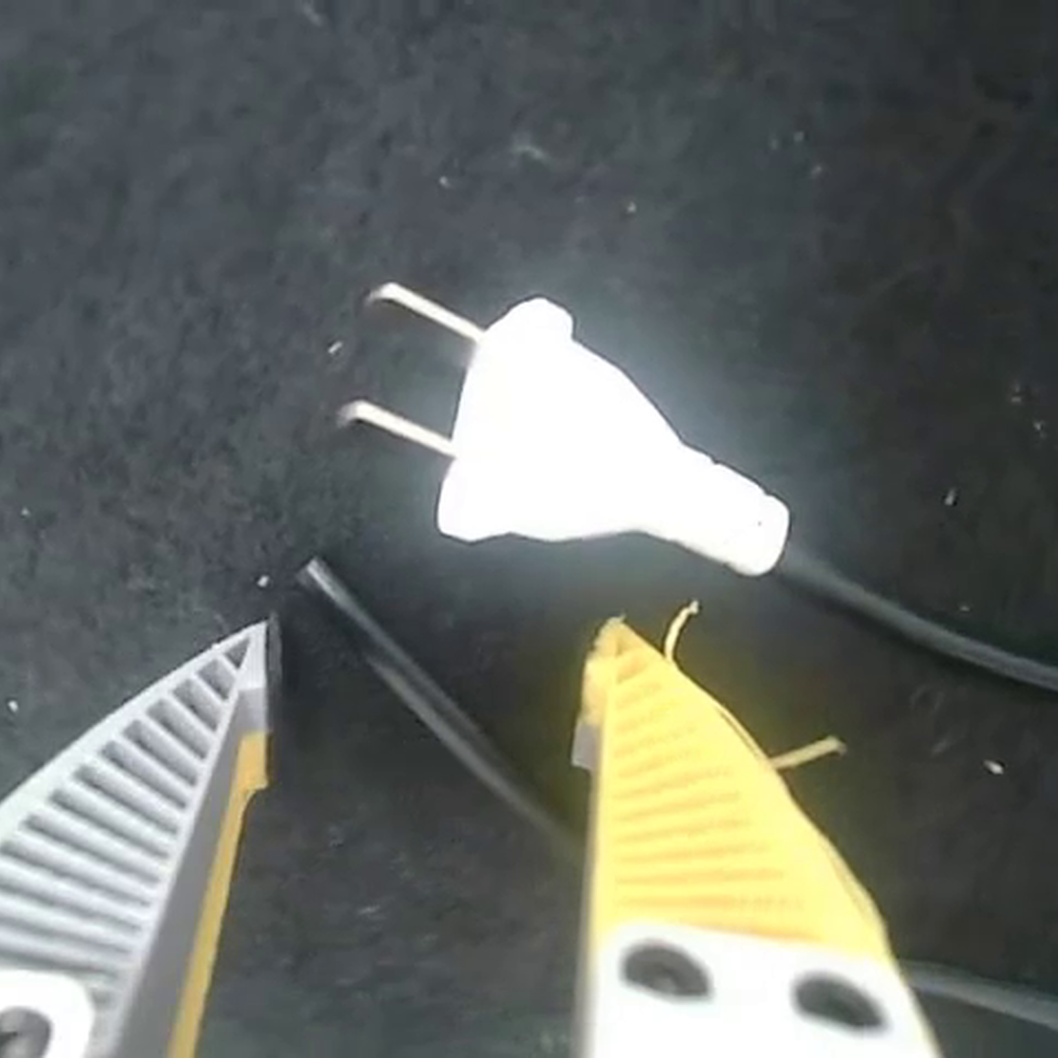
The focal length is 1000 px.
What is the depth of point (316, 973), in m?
0.131
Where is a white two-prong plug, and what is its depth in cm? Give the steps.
Pixel: (583, 455)
Edges: (557, 540), (580, 343)
Apparent size = √((580 - 557)² + (540 - 343)²) = 198 px
Physical size ≈ 2.2 cm
Distance from the camera = focal length · physical size / apparent size = 1000 · 2.2 / 198 = 11.1 cm
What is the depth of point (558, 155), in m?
0.103
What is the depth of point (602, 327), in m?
0.108
